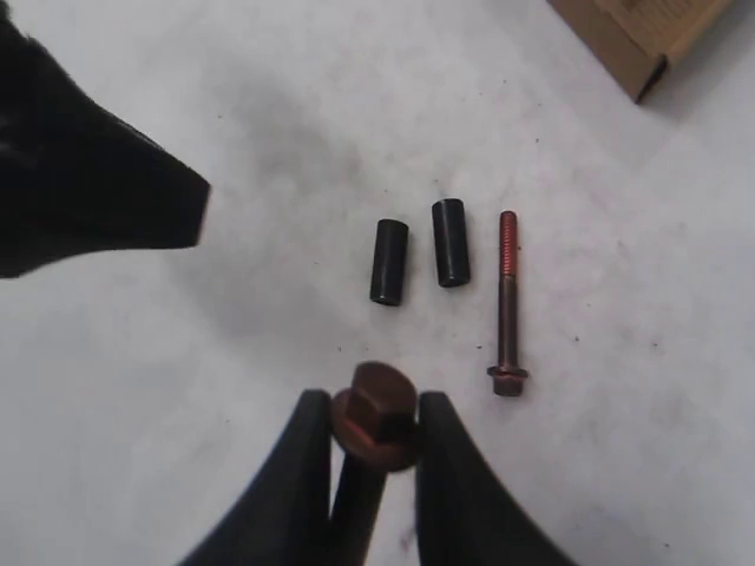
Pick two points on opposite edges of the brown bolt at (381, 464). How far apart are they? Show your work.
Physical span ≈ 1.3 cm
Edges: (344, 463), (412, 465)
Span in the image = √((412 - 344)² + (465 - 463)²) = 68 px
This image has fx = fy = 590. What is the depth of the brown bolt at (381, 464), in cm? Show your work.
Distance = focal length · physical span / span in the image = 590 · 1.3 / 68 = 11.3 cm
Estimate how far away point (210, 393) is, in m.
0.283
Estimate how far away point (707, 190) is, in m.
0.260
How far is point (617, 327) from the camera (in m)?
0.257
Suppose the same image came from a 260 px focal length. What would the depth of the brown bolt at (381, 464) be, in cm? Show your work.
Distance = focal length · physical span / span in the image = 260 · 1.3 / 68 = 5.0 cm
